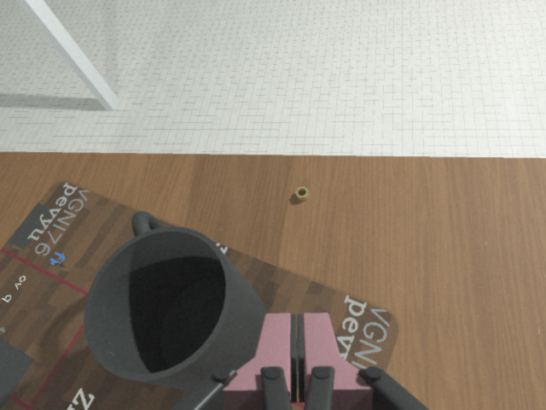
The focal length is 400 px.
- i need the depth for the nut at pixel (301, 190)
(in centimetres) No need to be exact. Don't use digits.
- Thirty-two centimetres
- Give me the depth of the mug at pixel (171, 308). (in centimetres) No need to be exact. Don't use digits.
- Twenty-nine centimetres
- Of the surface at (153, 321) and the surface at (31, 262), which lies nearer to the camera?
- The surface at (153, 321)
